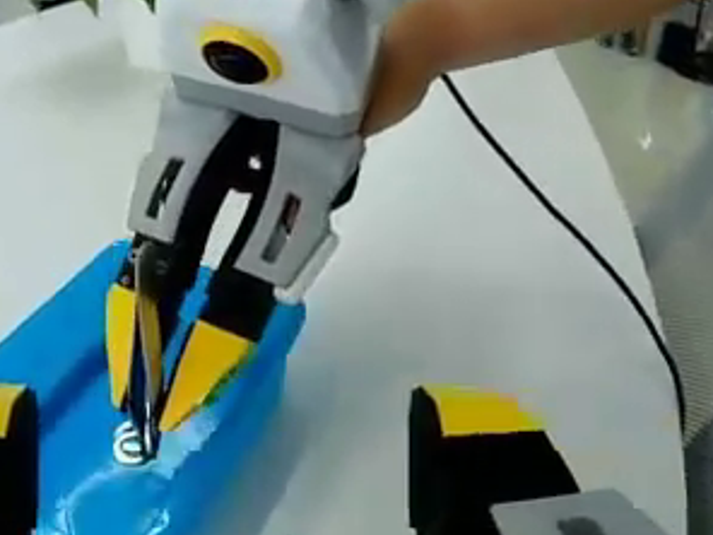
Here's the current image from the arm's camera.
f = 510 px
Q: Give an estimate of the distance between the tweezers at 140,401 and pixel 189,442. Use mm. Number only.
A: 76
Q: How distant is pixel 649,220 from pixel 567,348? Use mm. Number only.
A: 216
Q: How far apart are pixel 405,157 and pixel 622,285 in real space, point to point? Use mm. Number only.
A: 254
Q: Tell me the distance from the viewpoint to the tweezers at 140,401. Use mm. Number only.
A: 175
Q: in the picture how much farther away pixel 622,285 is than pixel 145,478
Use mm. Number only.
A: 172
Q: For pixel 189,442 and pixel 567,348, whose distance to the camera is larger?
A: pixel 567,348
